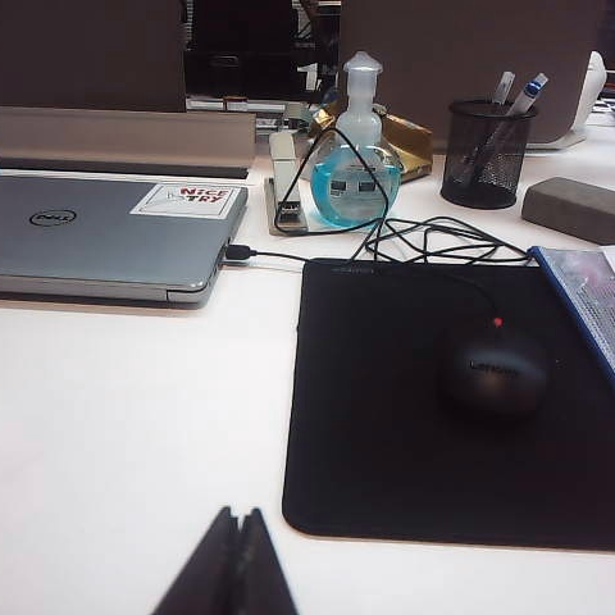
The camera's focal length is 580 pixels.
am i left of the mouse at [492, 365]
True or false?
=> true
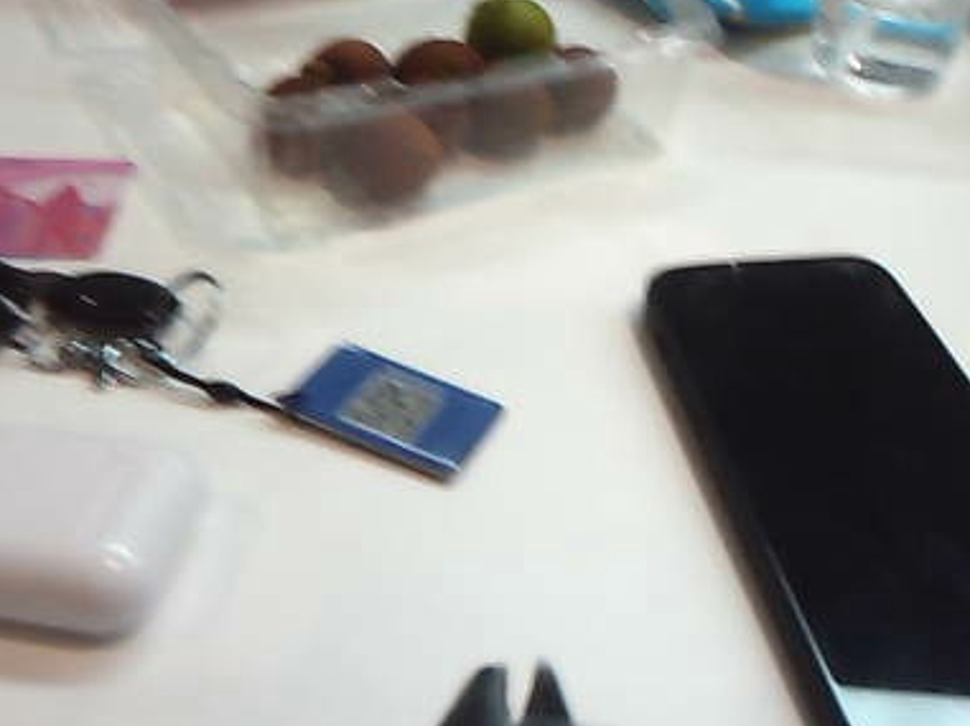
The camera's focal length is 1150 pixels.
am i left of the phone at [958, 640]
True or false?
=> true
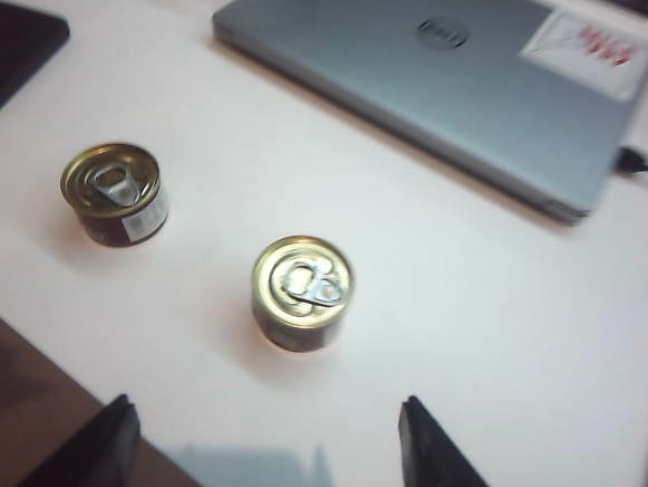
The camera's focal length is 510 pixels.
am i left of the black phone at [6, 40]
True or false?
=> false
